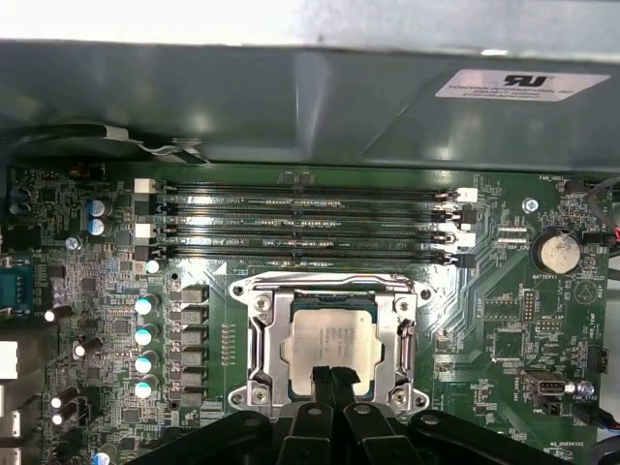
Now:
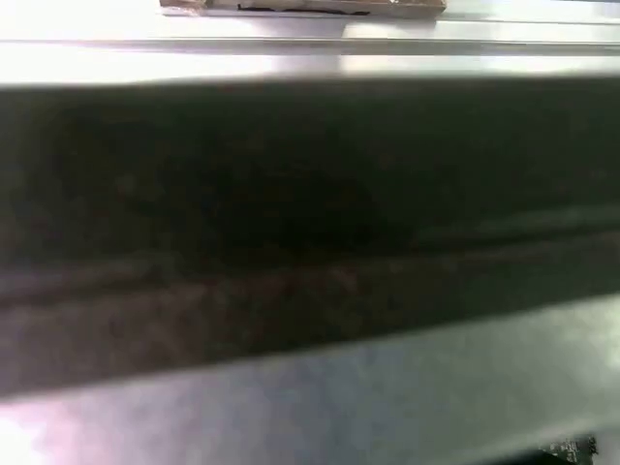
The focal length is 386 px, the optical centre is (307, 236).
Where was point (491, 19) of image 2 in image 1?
out of view
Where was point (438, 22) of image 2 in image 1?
out of view
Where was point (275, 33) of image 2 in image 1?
out of view
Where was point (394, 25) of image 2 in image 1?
out of view
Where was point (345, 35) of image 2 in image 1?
out of view
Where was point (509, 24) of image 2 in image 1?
out of view
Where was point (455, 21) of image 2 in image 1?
out of view
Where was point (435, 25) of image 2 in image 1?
out of view
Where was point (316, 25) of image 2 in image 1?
out of view
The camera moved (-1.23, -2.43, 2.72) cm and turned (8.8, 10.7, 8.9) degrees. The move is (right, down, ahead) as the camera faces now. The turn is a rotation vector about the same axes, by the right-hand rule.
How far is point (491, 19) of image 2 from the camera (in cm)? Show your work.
Same point in image 1: out of view, so can't triangulate
Depth: about 23.5 cm
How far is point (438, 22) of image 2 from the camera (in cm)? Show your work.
Same point in image 1: out of view, so can't triangulate
Depth: about 22.7 cm
